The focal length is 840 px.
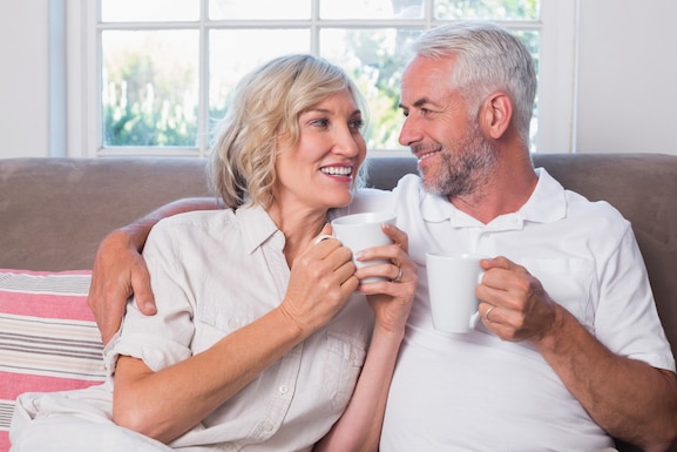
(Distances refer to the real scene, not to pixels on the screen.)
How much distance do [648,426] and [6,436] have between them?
4.13 ft

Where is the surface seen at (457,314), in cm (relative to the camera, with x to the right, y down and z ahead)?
(18, 14, 129)

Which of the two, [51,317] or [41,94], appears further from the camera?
[41,94]

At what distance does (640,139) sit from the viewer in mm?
2306

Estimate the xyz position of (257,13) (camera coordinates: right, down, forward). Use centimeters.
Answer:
(-25, -66, 261)

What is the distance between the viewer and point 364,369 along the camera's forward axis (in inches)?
63.3

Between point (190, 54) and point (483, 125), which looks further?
point (190, 54)

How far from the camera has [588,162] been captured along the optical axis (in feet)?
6.34

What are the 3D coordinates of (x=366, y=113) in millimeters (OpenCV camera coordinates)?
(59, -235, 1749)

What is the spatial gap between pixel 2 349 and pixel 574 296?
1.16 m

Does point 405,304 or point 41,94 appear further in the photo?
point 41,94

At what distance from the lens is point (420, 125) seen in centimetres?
175

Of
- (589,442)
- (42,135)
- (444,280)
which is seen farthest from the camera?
(42,135)

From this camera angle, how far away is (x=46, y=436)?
1.38m

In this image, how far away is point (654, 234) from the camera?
185 cm

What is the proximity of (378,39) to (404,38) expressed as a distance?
0.08 m

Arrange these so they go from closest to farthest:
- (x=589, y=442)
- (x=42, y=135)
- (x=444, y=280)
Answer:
(x=444, y=280)
(x=589, y=442)
(x=42, y=135)

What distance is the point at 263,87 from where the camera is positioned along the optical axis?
160 centimetres

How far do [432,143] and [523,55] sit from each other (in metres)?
0.29

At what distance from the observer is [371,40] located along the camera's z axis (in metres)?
2.58

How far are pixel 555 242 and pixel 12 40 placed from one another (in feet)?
5.60

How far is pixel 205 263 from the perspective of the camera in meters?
1.53

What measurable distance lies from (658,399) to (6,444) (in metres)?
1.28
